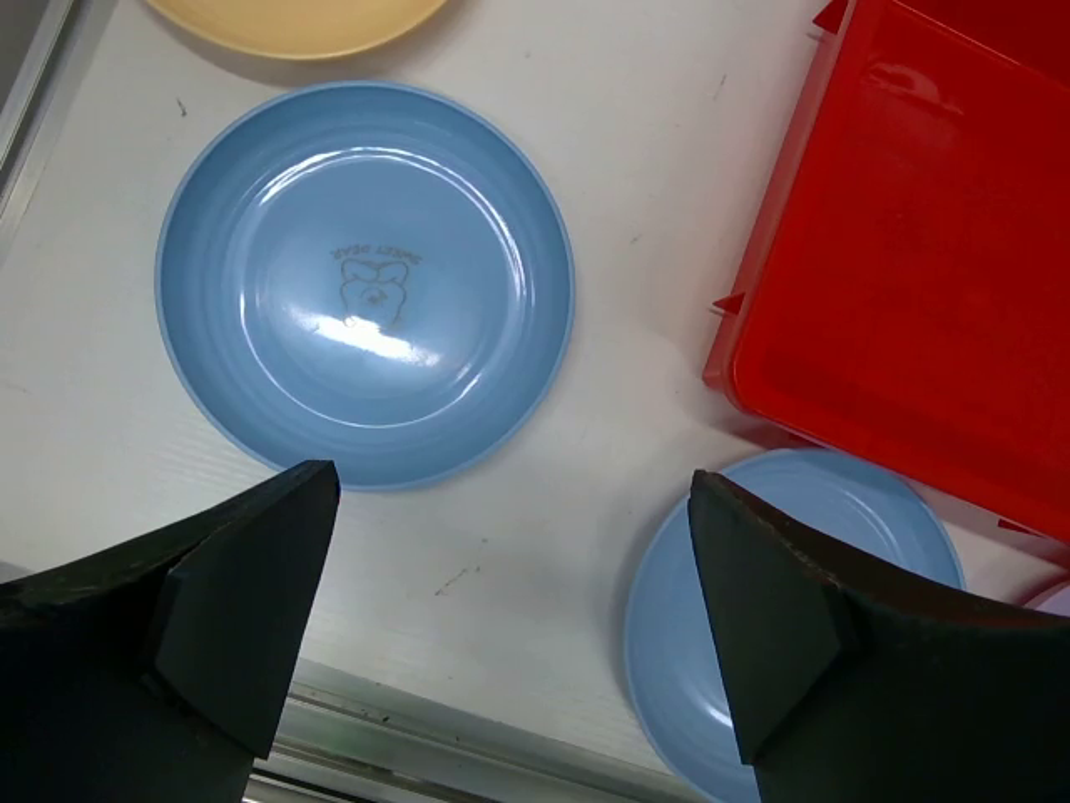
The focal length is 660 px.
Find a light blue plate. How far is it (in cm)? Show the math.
Location: (365, 258)
Opposite edges: (157, 285), (572, 285)
Size in pixels = 572 - 157 = 415 px
Physical size: about 19.7 cm
Depth = focal length * physical size / size in pixels = 660 * 19.7 / 415 = 31.3 cm
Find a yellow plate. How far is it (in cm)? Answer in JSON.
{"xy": [276, 29], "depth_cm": 32.6}
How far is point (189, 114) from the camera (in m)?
0.328
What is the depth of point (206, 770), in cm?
9.4
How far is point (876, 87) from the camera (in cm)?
38.1
